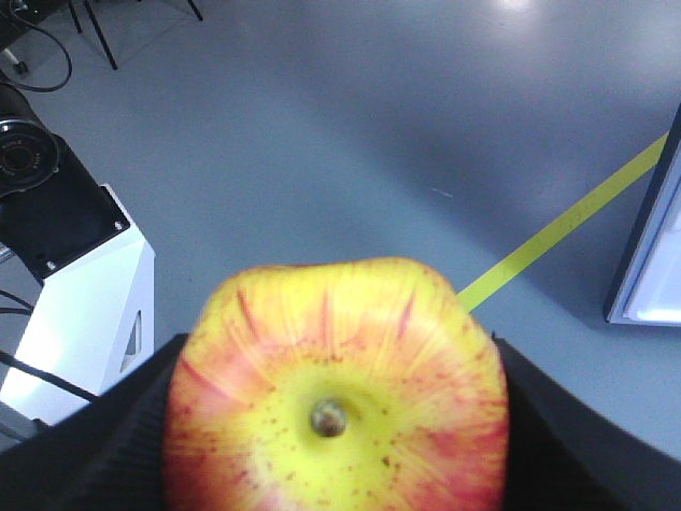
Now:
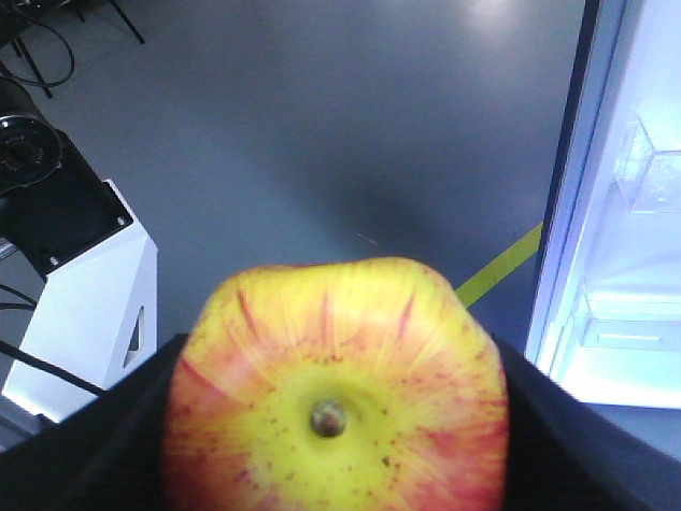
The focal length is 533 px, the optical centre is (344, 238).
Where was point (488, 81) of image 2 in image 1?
[550, 53]
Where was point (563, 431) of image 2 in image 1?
on the gripper
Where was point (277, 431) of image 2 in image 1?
moved
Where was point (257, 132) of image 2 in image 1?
[328, 102]
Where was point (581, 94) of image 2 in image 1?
out of view
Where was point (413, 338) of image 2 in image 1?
moved
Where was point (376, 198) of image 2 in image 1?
[451, 158]
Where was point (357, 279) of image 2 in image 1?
moved
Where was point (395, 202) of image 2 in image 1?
[470, 162]
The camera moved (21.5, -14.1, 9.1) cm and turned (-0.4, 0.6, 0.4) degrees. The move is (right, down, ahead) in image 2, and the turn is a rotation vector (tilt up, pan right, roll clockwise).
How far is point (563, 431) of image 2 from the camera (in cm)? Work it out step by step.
In image 1: it moves with the camera, so can't triangulate
Depth ≈ 7.8 cm
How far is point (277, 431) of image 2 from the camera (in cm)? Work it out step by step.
In image 1: it moved, so can't triangulate
Depth ≈ 8.6 cm
